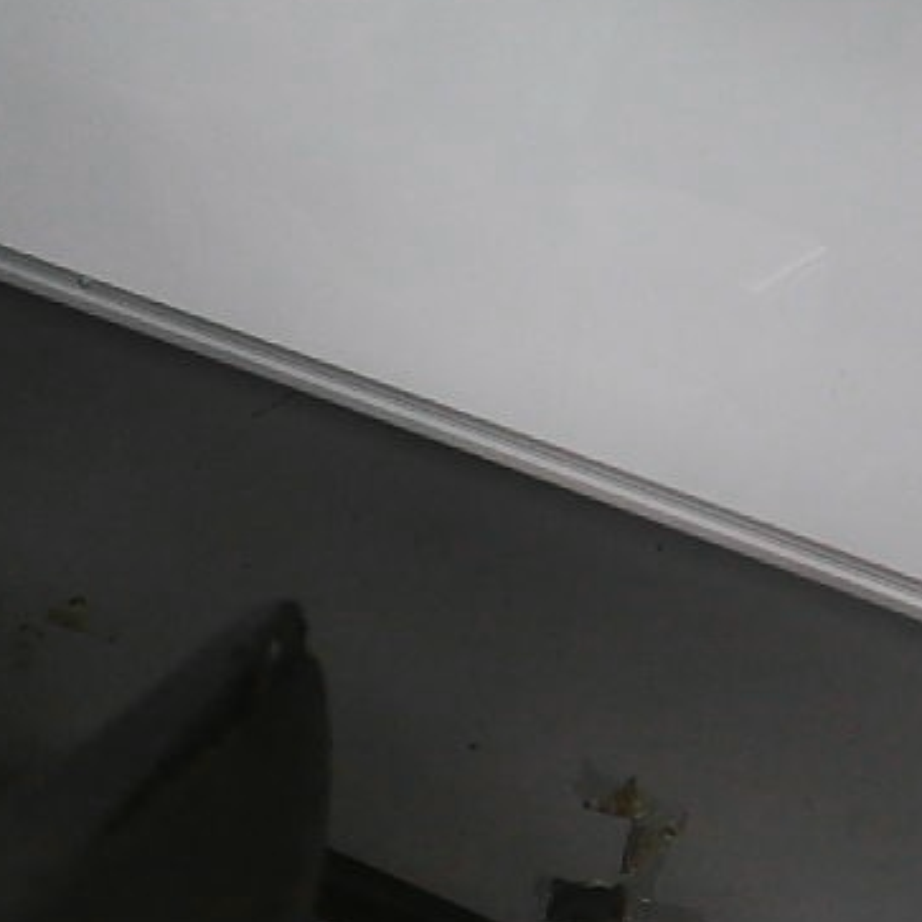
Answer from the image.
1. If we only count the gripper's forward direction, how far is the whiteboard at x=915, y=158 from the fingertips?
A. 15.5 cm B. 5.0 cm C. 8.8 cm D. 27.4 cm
D.
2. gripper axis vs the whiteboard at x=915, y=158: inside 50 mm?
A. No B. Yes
A.
